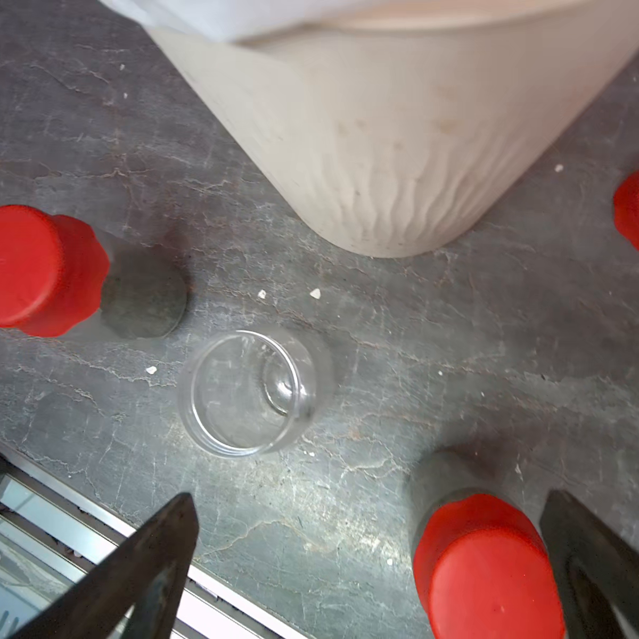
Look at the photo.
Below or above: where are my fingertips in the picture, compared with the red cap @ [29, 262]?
below
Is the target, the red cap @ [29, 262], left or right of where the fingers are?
left
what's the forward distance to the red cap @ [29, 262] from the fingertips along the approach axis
roughly 0.121 meters
